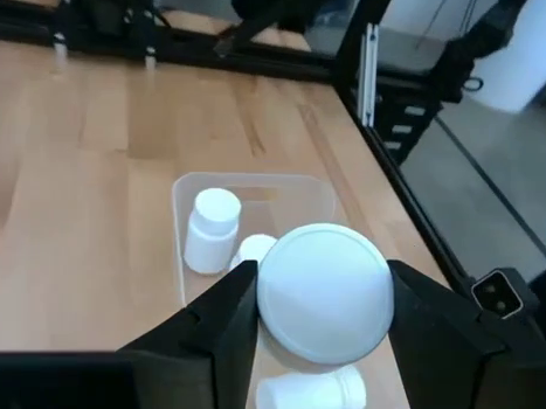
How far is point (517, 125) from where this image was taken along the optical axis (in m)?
3.033

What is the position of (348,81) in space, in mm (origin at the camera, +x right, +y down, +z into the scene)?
(131, -212, 648)

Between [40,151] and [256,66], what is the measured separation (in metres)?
0.340

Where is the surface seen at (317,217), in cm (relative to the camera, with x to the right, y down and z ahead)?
(5.0, 1.5, 42.5)

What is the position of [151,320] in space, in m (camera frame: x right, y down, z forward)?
(-0.095, 0.091, 0.298)

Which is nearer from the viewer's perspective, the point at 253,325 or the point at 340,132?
the point at 253,325

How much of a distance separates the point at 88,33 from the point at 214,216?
0.376 metres

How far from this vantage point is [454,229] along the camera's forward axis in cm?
189.1

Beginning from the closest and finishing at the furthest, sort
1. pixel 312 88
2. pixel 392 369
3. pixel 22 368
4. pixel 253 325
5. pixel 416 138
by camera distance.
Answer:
pixel 22 368 < pixel 253 325 < pixel 392 369 < pixel 312 88 < pixel 416 138

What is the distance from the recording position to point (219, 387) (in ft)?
0.180

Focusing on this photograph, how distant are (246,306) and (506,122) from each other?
3600 millimetres

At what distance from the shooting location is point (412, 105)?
72.9 cm

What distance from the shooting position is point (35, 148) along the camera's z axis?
38.5 cm

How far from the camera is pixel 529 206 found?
2.221m

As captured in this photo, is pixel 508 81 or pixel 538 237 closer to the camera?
pixel 538 237

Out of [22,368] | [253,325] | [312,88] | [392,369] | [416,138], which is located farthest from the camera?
[416,138]

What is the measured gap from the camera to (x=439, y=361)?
0.225 ft

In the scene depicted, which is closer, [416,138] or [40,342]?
[40,342]

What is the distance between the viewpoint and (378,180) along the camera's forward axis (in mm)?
505

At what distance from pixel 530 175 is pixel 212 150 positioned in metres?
2.742

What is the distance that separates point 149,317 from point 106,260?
2.55 inches

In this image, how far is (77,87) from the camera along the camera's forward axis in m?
0.468

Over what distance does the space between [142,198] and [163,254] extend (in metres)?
0.070
